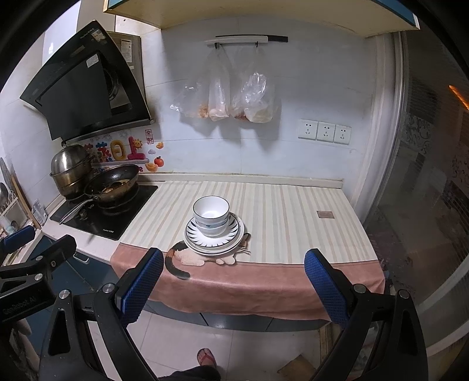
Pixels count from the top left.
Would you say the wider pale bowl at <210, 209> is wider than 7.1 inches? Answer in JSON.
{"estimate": false}
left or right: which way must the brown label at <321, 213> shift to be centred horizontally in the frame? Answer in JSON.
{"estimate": "left"}
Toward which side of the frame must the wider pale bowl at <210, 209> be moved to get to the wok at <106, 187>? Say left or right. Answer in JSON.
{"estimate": "left"}
